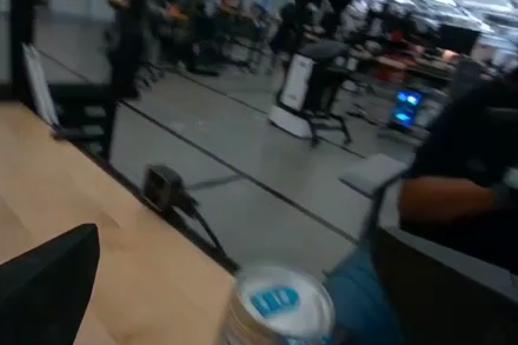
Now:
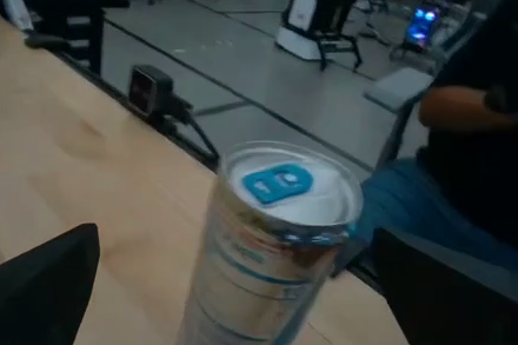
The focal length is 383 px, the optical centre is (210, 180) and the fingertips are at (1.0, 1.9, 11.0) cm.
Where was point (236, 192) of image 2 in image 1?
[244, 306]
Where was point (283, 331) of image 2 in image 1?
out of view
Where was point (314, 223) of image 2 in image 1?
[299, 333]
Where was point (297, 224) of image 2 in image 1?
[287, 333]
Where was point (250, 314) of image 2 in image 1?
out of view
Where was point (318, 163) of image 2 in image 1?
[303, 281]
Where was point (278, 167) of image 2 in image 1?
[275, 288]
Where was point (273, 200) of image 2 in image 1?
[270, 313]
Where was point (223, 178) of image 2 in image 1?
[235, 293]
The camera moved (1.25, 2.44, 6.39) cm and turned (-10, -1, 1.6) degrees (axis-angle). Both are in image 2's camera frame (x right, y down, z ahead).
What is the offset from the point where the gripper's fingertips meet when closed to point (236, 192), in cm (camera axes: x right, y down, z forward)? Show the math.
In image 1: (244, 306)
Lens distortion: small
Corrected for the turn = (244, 306) rotated by (10, 1, -1.6) degrees = (252, 234)
Disparity in y = 234 - 192 = 42 px
Pixels from centre = 234 - 180 = 54 px
Depth = (focal length * move down - pixels from centre * move ahead) / disparity = (383 * 2.44 - 54 * 6.39) / 42 = (934.52 - 345.06) / 42 = 589.46 / 42 = 14.0 cm
Right of the camera = (x - centre x) * depth / focal length = (236 - 210) * 14.0 / 383 = 1.0 cm
Down from the camera = (y - centre y) * depth / focal length = (192 - 180) * 14.0 / 383 = 0.4 cm
Offset = (right, down, depth) - fingertips = (1.0, 0.4, 14.0) - (1.0, 1.9, 11.0) = (0.0, -1.5, 3.0) cm
Between the fingers? no
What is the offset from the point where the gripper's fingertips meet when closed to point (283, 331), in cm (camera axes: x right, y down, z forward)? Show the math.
In image 1: out of view, so can't triangulate
Depth by eye ≈ 15.6 cm
Right of the camera = (x - centre x) * depth / focal length = (283 - 210) * 15.6 / 383 = 3.0 cm
Down from the camera = (y - centre y) * depth / focal length = (331 - 180) * 15.6 / 383 = 6.2 cm
Offset = (right, down, depth) - fingertips = (3.0, 6.2, 15.6) - (1.0, 1.9, 11.0) = (2.0, 4.3, 4.6) cm
Between the fingers? no
